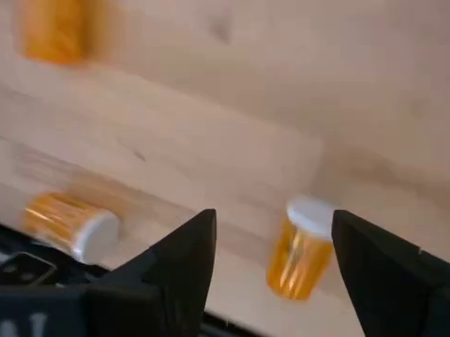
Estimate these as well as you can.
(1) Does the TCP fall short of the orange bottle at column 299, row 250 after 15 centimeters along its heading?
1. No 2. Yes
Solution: 1. No
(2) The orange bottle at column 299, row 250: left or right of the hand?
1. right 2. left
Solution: 1. right
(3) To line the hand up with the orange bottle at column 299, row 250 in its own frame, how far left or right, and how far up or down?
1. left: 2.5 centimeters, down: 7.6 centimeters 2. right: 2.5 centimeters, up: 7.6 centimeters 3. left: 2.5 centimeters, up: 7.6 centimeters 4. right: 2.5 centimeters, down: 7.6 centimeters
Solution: 4. right: 2.5 centimeters, down: 7.6 centimeters
